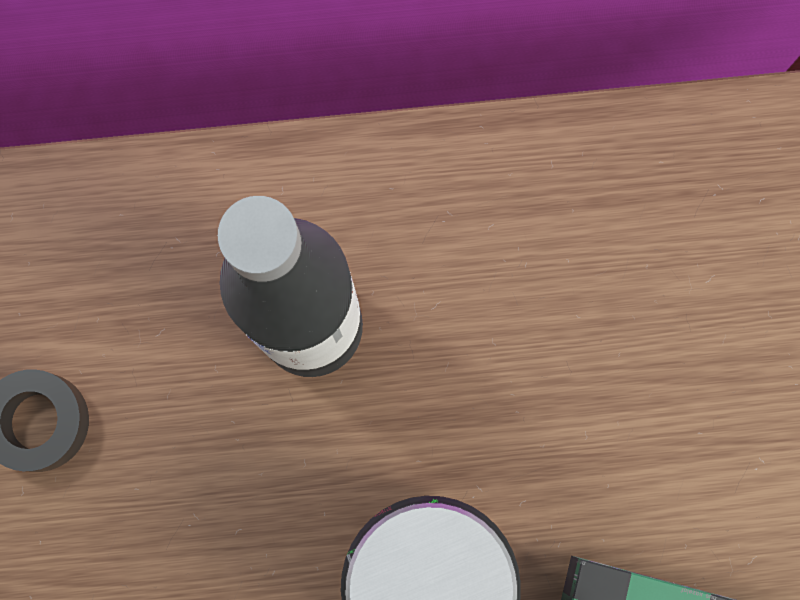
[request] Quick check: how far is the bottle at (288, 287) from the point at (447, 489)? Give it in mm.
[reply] It comes to 220 millimetres.
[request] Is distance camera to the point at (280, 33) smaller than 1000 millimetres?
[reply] Yes.
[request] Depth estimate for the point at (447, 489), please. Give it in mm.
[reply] 634 millimetres, roughly.
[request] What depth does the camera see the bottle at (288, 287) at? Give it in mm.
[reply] Its depth is about 460 millimetres.
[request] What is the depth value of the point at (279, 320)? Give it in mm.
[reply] I'd say 489 millimetres.
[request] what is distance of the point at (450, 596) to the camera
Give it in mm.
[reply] 499 millimetres or so.
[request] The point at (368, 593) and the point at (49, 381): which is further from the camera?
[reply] The point at (49, 381), I'd say.
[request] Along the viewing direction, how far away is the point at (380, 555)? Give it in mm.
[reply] The depth is 503 millimetres.
